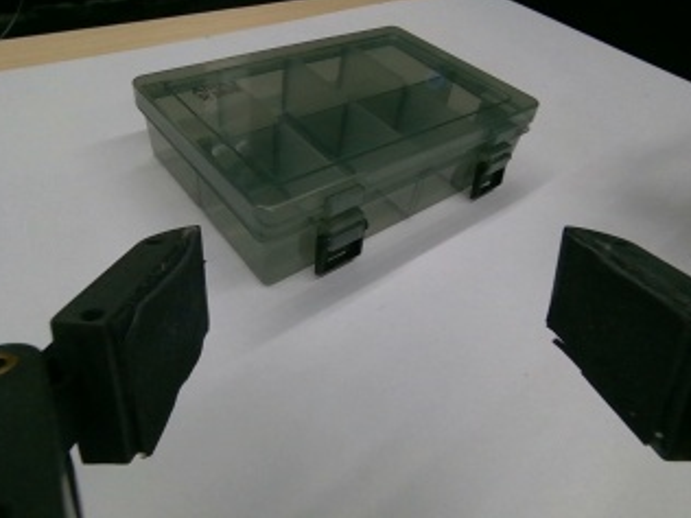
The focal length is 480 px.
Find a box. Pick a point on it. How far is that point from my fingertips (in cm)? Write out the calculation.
Where the fingertips would meet: at (391, 264), depth ≈ 11.2 cm
Box: at (263, 132), depth ≈ 24.5 cm
Ahead = object depth - fingertip depth = 24.5 - 11.2 = 13.3 cm
Right of the fingertips ≈ -5.4 cm
Down from the fingertips ≈ -6.6 cm
Straight-line distance = √(ahead² + right² + down²) = √(13.3² + (-5.4)² + (-6.6)²) = 15.8 cm
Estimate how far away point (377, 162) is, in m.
0.222
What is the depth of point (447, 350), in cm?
21.6
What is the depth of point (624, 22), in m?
0.636
